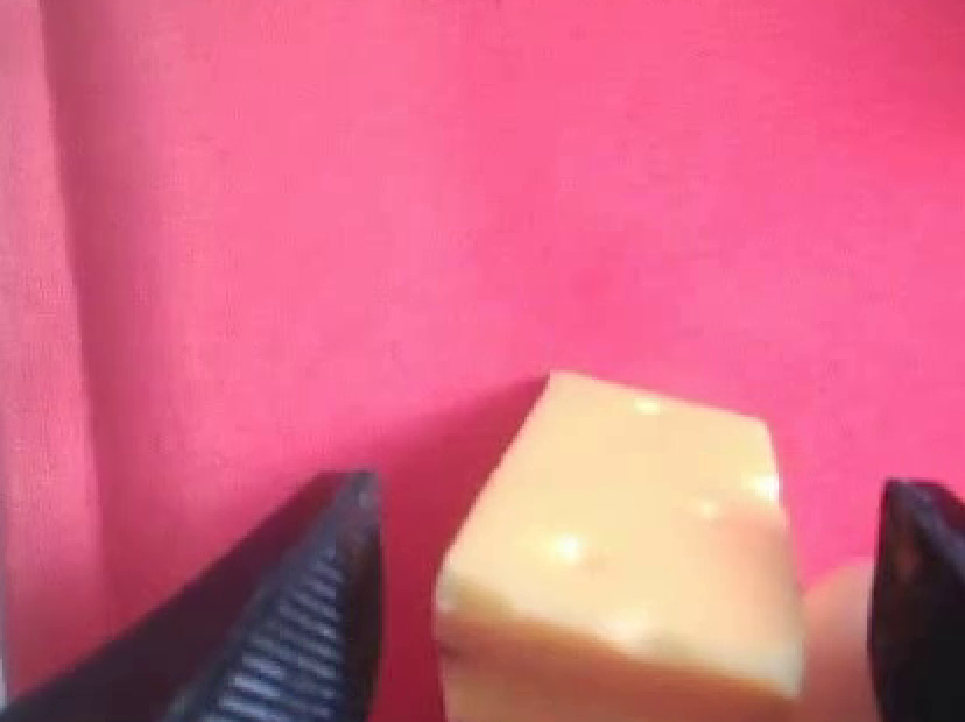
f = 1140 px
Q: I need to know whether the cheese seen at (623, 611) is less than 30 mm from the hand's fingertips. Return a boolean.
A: true
